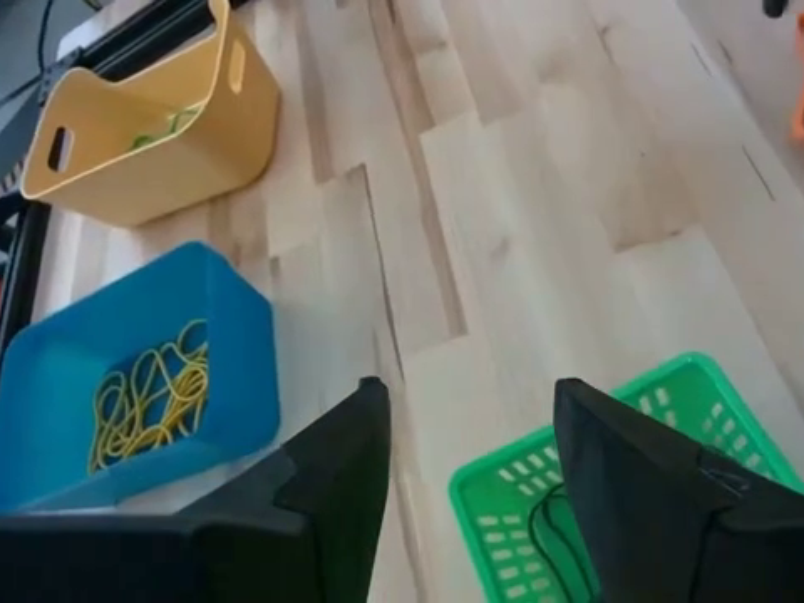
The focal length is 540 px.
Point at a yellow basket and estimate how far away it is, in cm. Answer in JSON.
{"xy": [121, 181], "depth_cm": 40.2}
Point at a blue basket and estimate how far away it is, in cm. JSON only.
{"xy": [188, 287], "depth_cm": 36.6}
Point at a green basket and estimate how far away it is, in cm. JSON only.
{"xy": [682, 392], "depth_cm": 21.0}
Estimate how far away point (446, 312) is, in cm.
31.6
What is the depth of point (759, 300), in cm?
24.9
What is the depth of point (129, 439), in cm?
36.9
